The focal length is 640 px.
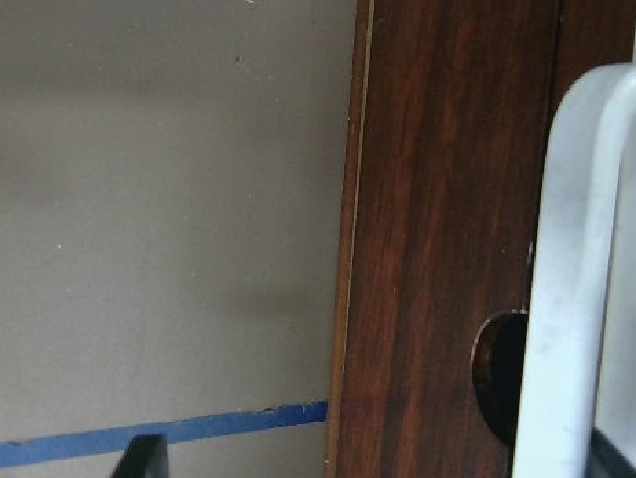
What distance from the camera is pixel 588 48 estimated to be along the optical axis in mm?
162

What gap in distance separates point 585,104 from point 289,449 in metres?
0.220

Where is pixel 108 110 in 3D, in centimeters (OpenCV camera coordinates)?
(-7.8, -4.7, 23.3)

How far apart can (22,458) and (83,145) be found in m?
0.120

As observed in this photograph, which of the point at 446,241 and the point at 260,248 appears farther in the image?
the point at 260,248

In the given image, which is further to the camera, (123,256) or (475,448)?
(123,256)

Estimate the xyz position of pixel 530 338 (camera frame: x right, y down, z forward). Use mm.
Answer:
(44, 21, 134)

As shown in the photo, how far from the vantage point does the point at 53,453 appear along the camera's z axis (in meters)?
0.247

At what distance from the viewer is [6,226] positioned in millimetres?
225

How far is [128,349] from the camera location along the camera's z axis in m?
0.253

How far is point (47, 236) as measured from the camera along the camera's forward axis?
232 mm

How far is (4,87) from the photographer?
0.217 meters

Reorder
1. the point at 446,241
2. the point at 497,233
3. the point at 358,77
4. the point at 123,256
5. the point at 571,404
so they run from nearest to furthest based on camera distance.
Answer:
the point at 571,404, the point at 497,233, the point at 446,241, the point at 123,256, the point at 358,77

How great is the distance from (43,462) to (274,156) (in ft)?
0.488

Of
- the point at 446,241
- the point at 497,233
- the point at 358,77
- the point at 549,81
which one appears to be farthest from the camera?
the point at 358,77

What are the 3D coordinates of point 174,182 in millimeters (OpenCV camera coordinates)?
(-56, -22, 249)

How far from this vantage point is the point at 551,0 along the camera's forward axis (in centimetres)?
17.2

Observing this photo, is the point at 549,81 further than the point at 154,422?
No

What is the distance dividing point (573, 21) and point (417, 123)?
0.073 metres

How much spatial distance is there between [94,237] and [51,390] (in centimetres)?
6.0

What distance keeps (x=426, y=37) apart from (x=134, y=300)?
5.85 inches

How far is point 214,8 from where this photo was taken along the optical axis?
0.798ft

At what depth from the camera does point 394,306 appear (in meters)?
0.245
